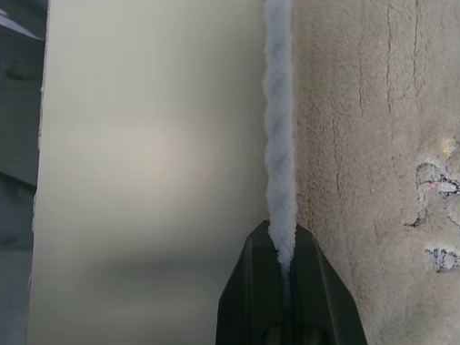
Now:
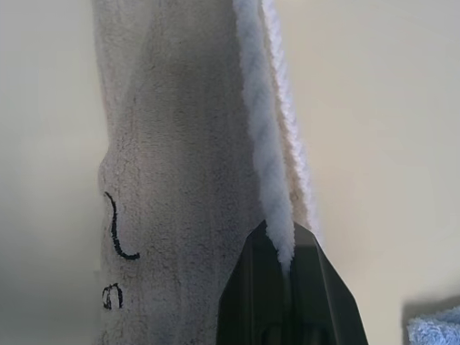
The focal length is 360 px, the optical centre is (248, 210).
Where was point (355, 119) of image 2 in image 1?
out of view
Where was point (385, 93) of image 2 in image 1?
out of view
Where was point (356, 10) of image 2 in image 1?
out of view
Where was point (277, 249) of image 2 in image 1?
on the gripper
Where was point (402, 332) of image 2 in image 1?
out of view
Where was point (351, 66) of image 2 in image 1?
out of view
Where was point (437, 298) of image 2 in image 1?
out of view
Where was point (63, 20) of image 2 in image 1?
out of view
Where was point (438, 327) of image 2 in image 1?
out of view
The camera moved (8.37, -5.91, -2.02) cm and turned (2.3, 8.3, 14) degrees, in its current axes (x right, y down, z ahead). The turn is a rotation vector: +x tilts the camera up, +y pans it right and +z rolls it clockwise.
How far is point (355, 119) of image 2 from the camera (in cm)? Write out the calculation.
Same point in image 1: out of view, so can't triangulate
Depth ≈ 23.3 cm
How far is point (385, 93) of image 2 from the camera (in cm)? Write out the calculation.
Same point in image 1: out of view, so can't triangulate
Depth ≈ 24.2 cm
